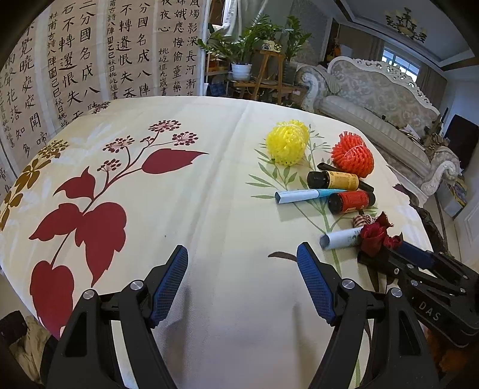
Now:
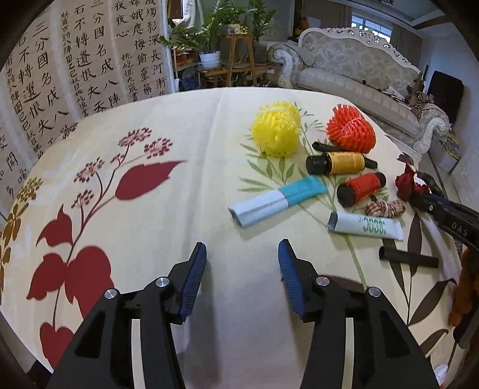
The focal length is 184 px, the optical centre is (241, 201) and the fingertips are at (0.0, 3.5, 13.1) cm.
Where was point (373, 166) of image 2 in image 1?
[368, 189]
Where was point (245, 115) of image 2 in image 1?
[264, 128]
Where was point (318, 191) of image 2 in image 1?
[312, 197]
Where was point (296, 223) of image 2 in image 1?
[288, 216]
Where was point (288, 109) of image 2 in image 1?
[300, 127]
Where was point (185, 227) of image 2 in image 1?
[198, 204]
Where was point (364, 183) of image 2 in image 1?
[353, 196]
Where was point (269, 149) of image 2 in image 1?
[278, 157]
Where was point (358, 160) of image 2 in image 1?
[353, 181]
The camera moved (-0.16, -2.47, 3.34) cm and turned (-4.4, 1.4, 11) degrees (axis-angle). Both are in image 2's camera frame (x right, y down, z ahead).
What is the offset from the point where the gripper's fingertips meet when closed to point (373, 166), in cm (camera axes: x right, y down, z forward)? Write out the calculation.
In image 1: (368, 189)
Lens distortion: too large to triangulate
Estimated depth ≈ 19.0 cm
Right of the camera ≈ 17.0 cm
Down from the camera ≈ -4.5 cm
From the fingertips = (right, down, depth) - fingertips = (17.0, -4.5, 19.0) - (0.0, 3.5, 13.1) = (17.0, -8.0, 5.9) cm
Is that point where the fingertips would close? no
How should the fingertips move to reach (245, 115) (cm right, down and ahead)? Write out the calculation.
In image 1: (264, 128)
Lens distortion: small
Corrected for the turn = (264, 128) rotated by (4.4, -1.4, -11) degrees = (244, 109)
Disparity in y = 109 - 115 = -6 px, too small to triangulate
Estimated depth ≈ 26.7 cm
Right of the camera ≈ 0.6 cm
Down from the camera ≈ -13.5 cm
From the fingertips = (right, down, depth) - fingertips = (0.6, -13.5, 26.7) - (0.0, 3.5, 13.1) = (0.6, -17.0, 13.6) cm
Is that point where the fingertips would close? no
